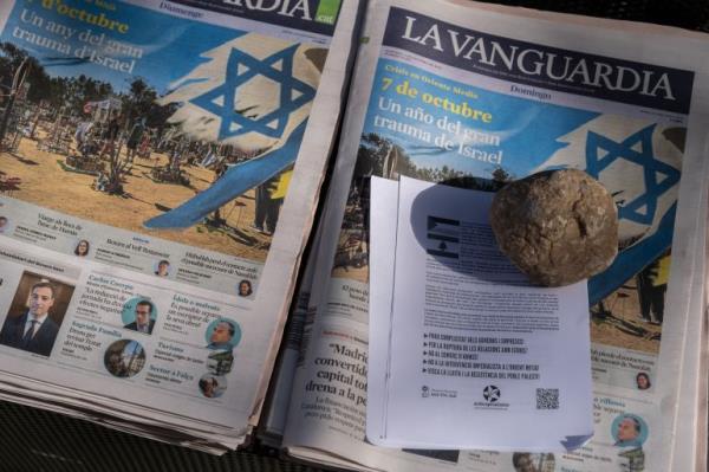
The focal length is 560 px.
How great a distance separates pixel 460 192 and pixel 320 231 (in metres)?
0.17

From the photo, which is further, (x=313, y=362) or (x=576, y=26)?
(x=576, y=26)

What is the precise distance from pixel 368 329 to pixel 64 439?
0.39 meters

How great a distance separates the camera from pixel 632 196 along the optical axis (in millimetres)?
647

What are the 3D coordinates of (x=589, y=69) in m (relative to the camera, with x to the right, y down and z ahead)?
(0.28, -0.20, 0.68)

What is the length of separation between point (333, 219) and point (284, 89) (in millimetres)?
174

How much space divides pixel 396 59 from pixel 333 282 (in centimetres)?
28

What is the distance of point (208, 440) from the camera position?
56 cm

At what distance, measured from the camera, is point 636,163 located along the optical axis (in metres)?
0.66

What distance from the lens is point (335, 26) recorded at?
0.69 metres

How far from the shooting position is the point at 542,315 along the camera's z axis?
60 centimetres

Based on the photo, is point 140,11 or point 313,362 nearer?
point 313,362

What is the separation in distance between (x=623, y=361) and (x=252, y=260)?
41 centimetres

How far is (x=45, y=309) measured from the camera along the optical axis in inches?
23.2

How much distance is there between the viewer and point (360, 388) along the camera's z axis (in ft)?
1.86

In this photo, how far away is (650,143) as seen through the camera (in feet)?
2.18

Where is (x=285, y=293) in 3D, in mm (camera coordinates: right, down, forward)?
(-74, 62, 603)

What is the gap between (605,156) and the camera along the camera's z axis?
2.16 ft

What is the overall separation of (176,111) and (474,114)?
35 centimetres

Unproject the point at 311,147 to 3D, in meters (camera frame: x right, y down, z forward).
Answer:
(-0.05, -0.10, 0.65)
